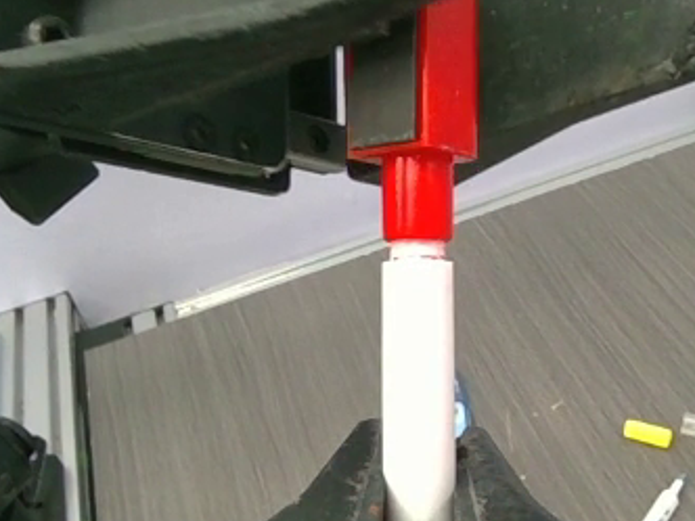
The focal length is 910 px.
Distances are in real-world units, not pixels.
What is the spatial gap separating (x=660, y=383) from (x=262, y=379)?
306 millimetres

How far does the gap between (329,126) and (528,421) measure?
1.579ft

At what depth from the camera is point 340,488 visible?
111 mm

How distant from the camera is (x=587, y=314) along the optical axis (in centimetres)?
69.5

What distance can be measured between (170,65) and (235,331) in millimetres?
669

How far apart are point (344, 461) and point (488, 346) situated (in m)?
0.584

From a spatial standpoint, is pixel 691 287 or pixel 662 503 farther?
pixel 691 287

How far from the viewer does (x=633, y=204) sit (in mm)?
790

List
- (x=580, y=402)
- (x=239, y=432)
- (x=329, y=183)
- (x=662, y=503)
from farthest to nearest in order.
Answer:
1. (x=329, y=183)
2. (x=239, y=432)
3. (x=580, y=402)
4. (x=662, y=503)

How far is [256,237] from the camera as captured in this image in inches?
35.03

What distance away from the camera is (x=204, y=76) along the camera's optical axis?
121 mm

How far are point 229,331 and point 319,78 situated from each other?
1.994 feet

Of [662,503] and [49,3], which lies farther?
[662,503]

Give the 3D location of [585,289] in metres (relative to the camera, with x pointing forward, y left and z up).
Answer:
(0.719, -0.193, -0.024)

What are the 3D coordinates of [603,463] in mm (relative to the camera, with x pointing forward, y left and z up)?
(580, -171, -135)

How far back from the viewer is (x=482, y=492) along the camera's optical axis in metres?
0.106

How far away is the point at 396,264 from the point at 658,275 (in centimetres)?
65.1

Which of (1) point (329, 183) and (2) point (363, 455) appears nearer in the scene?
(2) point (363, 455)

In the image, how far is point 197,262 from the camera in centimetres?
89.1

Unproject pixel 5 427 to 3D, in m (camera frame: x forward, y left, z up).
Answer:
(0.569, 0.207, -0.104)

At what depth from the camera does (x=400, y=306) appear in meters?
0.111

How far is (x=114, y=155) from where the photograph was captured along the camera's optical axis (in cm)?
16.4

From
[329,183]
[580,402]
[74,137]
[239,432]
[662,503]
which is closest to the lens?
[74,137]
